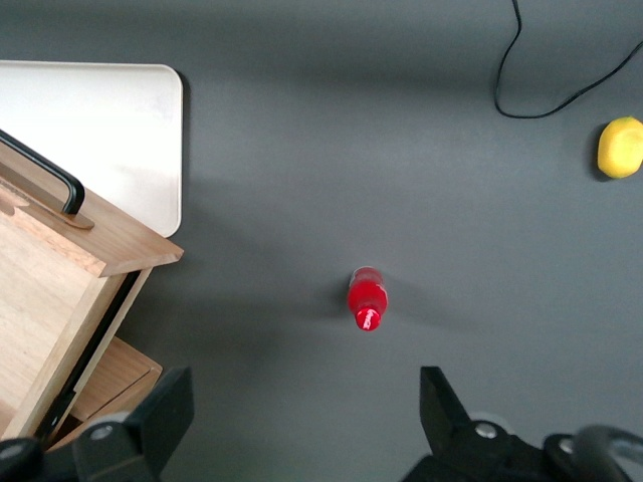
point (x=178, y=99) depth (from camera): 0.598 meters
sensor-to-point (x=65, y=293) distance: 0.429 meters
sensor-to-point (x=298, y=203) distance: 0.605 meters
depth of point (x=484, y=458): 0.086 meters
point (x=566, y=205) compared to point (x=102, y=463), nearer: point (x=102, y=463)
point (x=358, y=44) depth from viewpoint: 0.570 meters
